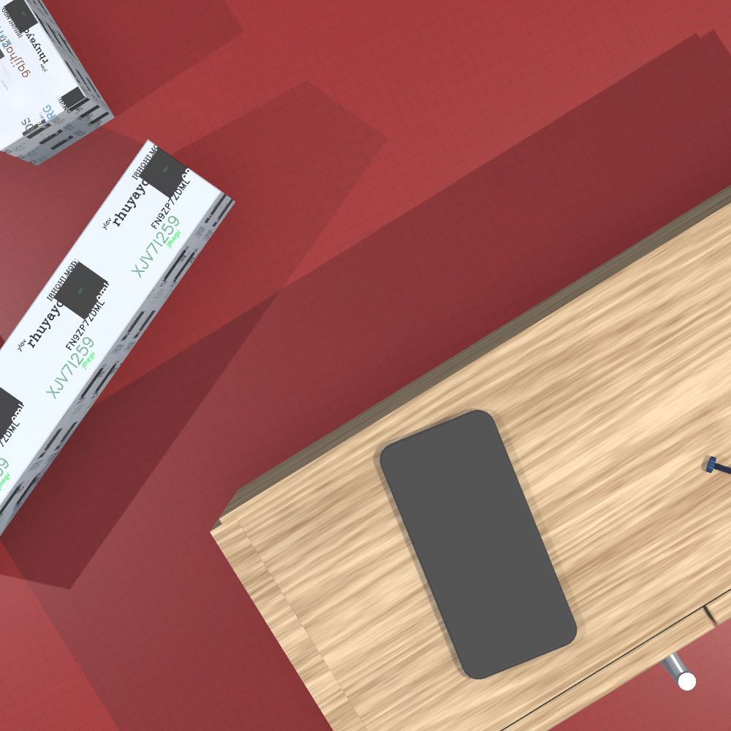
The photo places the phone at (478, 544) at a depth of 1.61 m.
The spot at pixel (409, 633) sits 1.62 m from the camera.
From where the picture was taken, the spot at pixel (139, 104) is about 1.85 m away.
